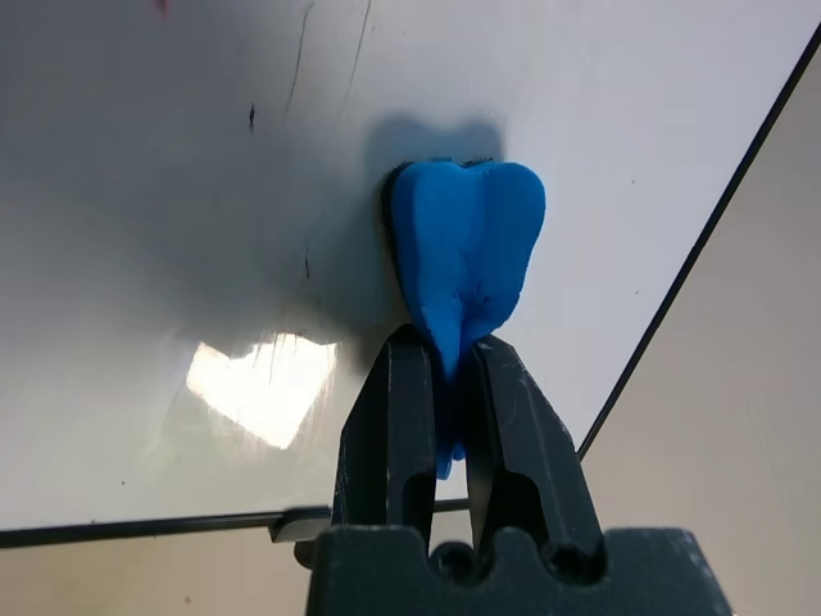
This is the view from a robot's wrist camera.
Looking at the blue eraser, how wide is it?
Answer:
Around 2.9cm
